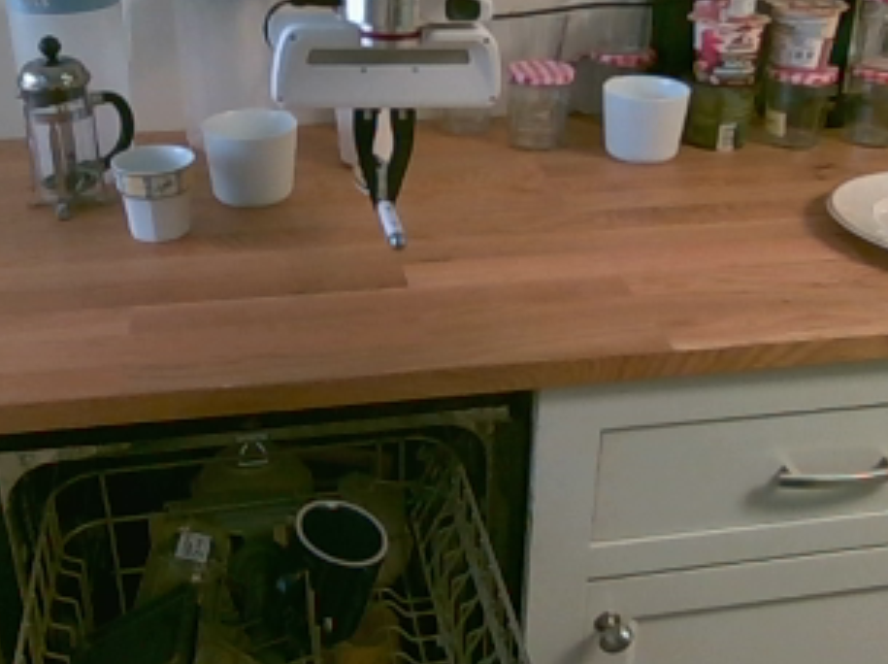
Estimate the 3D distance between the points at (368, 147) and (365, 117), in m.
0.028
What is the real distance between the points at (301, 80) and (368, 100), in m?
0.061
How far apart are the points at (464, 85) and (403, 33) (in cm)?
7.6
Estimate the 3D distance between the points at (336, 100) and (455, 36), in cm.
11.7
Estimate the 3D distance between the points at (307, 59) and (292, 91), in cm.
3.0
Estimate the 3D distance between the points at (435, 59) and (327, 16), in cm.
10.0
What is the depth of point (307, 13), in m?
0.990
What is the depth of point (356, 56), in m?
1.000
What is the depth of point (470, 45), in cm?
100.4
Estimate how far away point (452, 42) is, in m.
1.000
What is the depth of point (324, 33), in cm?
98.5
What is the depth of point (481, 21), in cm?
98.4
